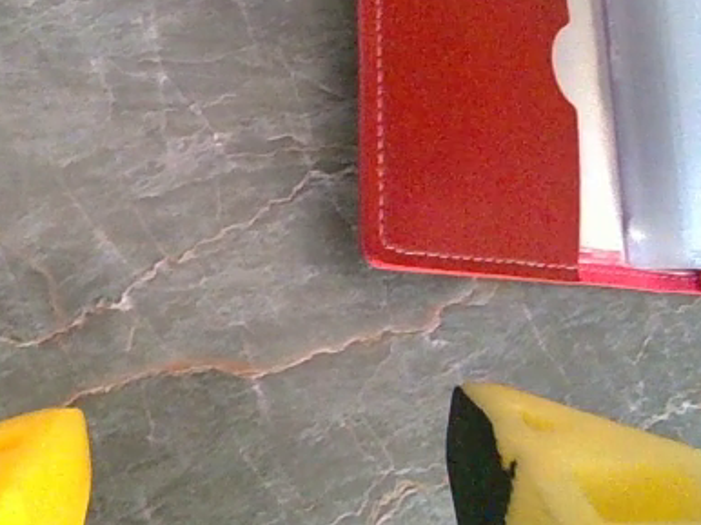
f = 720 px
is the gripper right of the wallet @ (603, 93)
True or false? false
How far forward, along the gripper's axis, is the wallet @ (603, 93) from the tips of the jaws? 0.101 m
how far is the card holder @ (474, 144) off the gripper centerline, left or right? right by 0.045 m
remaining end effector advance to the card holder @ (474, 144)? 0.075 m
